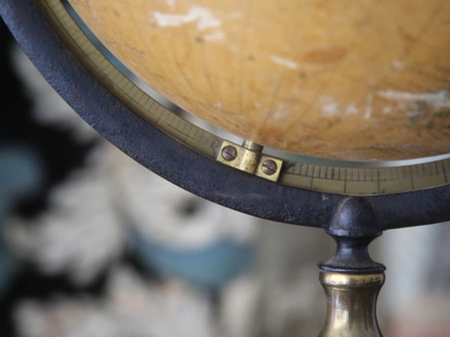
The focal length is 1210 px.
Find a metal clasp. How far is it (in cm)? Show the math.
Position in the image: (250, 159)
Edge pixels: (220, 148), (280, 171)
Apparent size = √((280 − 220)² + (171 − 148)²) = 64 px
Actual size ≈ 2.1 cm
Depth = focal length × actual size / apparent size = 1210 × 2.1 / 64 = 39.7 cm
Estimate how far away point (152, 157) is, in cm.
39.6
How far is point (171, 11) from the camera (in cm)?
35.6
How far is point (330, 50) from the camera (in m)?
0.35
